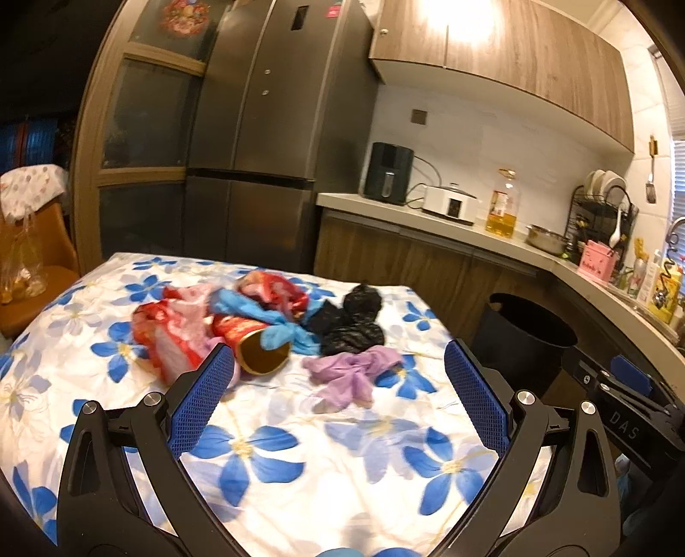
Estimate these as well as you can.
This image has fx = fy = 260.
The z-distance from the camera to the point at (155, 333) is 18.9 cm.
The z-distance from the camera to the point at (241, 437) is 18.9 cm.
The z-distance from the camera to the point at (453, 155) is 126.3 cm.
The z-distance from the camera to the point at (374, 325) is 33.0 cm.
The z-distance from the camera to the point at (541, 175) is 109.3 cm.
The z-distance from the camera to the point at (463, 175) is 127.3 cm.
